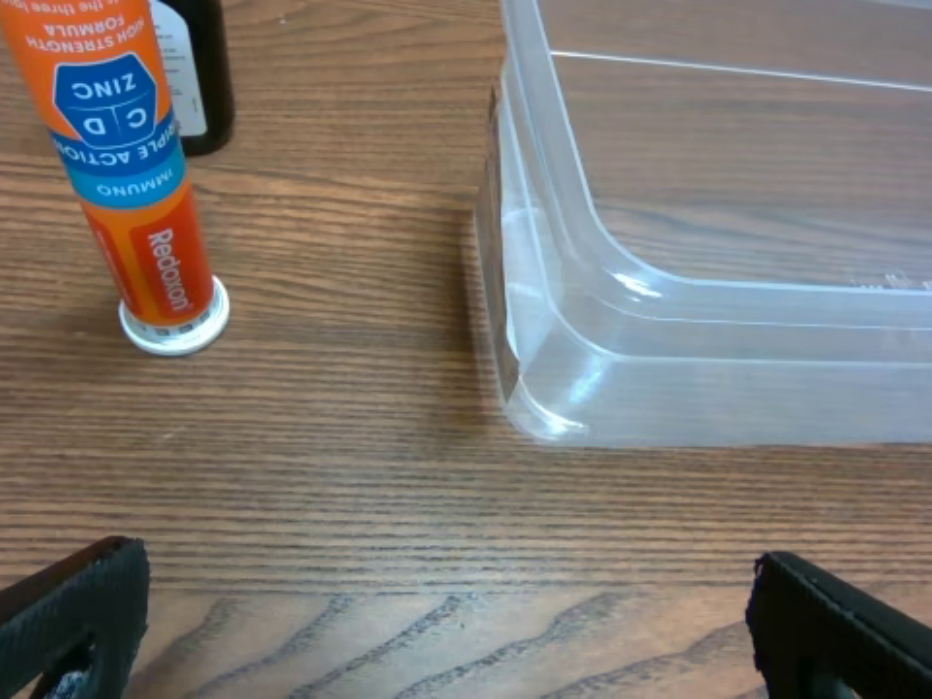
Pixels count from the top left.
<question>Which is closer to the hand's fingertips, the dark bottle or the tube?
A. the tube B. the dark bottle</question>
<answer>A</answer>
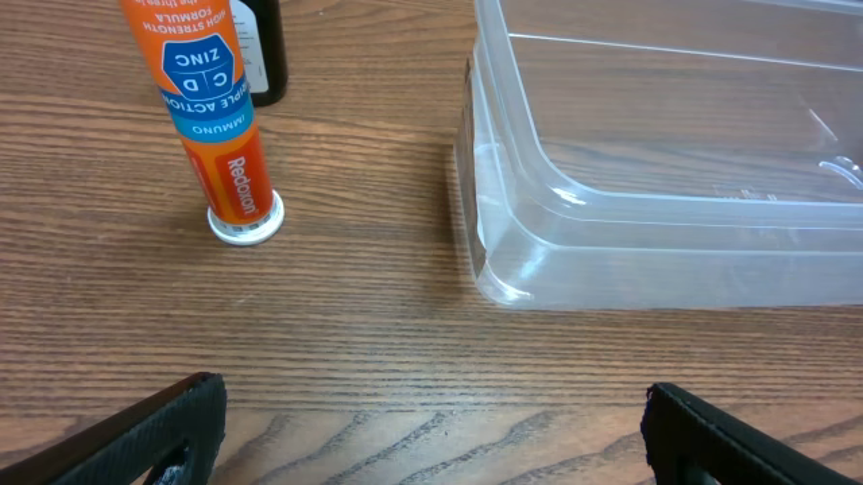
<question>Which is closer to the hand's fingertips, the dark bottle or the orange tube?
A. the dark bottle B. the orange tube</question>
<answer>B</answer>
